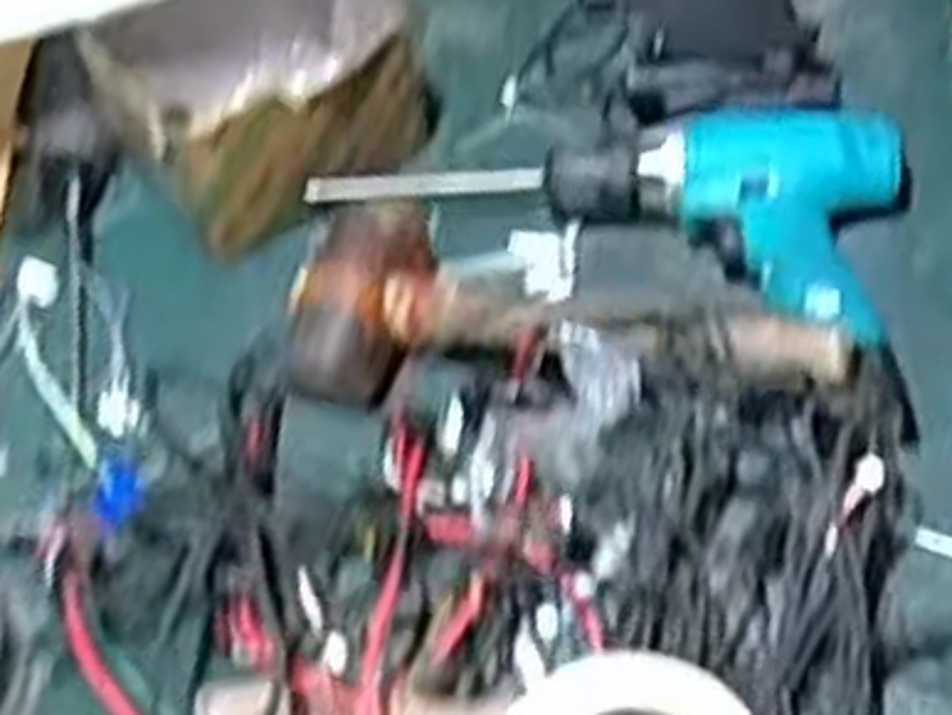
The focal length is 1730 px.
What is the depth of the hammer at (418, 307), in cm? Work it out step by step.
Edge pixels: (285, 364), (850, 339)
Actual size across the line of sight ≈ 27.0 cm
Apparent size = √((850 − 285)² + (364 − 339)²) = 566 px
Distance = focal length × actual size / apparent size = 1730 × 27.0 / 566 = 82.5 cm
